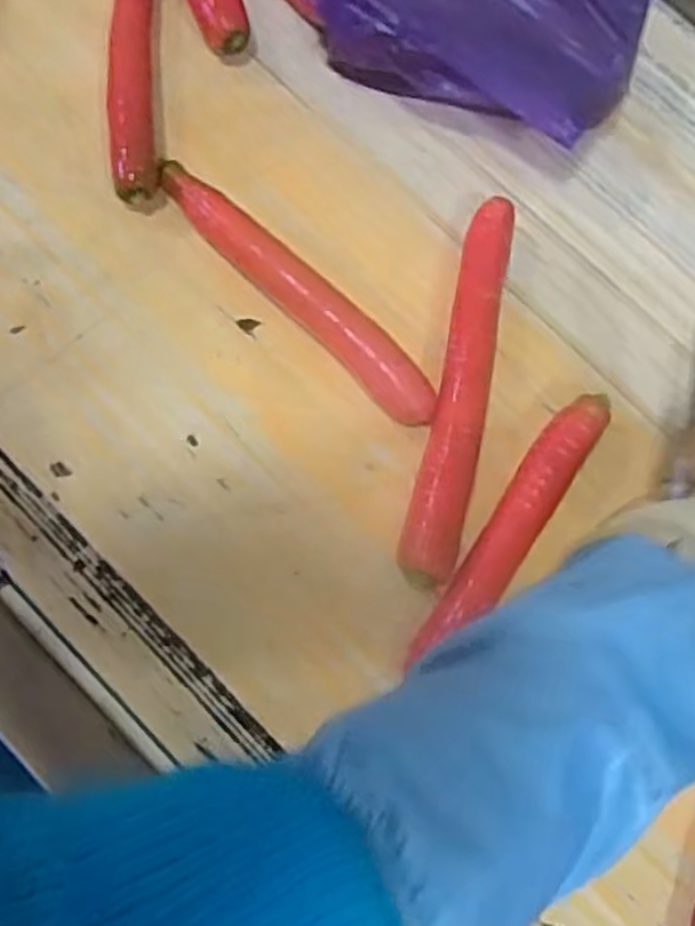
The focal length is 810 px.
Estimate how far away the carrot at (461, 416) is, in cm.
54.9
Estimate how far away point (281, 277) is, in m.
0.548
